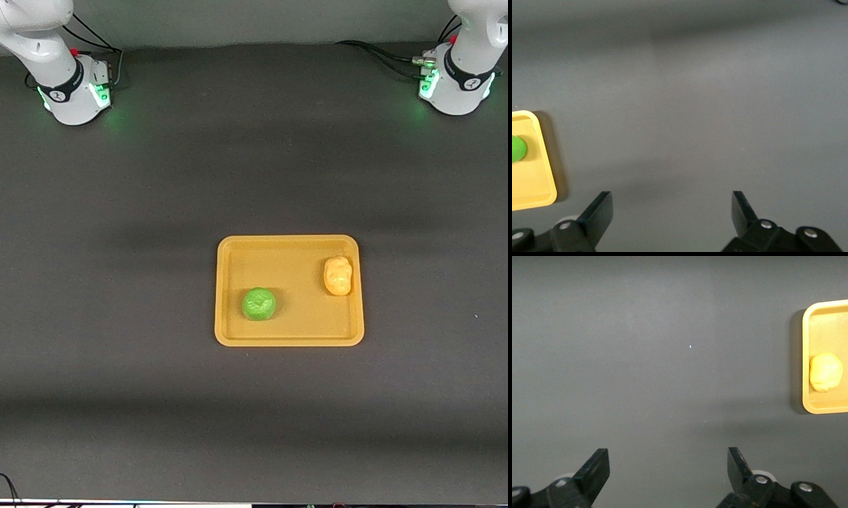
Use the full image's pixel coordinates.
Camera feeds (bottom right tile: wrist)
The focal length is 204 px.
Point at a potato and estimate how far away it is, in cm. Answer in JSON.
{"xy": [825, 372], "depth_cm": 45.5}
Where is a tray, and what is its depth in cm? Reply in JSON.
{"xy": [806, 361], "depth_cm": 47.9}
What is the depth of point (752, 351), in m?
0.51
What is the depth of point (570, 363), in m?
0.54
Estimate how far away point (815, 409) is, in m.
0.49
